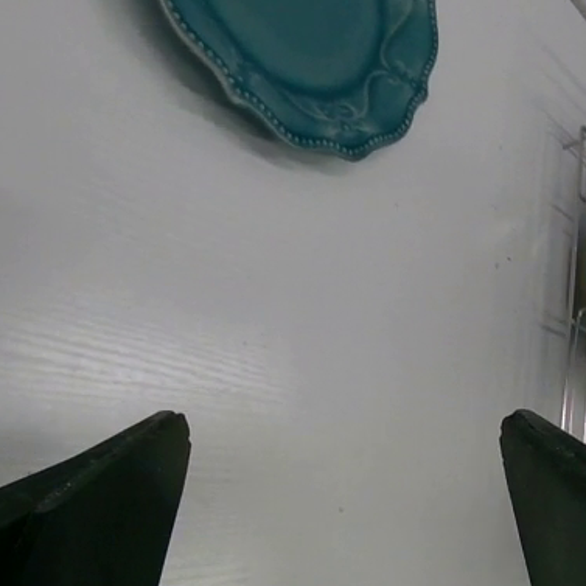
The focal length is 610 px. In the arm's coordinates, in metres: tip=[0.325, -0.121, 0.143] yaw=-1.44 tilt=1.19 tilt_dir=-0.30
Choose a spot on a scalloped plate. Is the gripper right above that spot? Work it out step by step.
Scalloped plate: at (327, 56)
Where the gripper would land: (114, 425)
Offset right in the image: about 0.101 m
Offset up in the image: about 0.196 m
Image right, in the arm's axes = (cos(yaw), sin(yaw)) = (cos(-1.44), sin(-1.44)) = (0.130, -0.991)
Image up, in the arm's axes = (-sin(yaw), cos(yaw)) = (0.991, 0.130)
Move = offset right * image right + offset up * image up = 0.101 * (0.130, -0.991) + 0.196 * (0.991, 0.130) = (0.207, -0.075) m
Target = tip + move = (0.325, -0.121) + (0.207, -0.075) = (0.532, -0.196) m
Distance to move = sqrt(0.207^2 + (-0.075)^2) = 0.220 m
Lined up (within 0.02 m)? 0.220 >= 0.02, so no
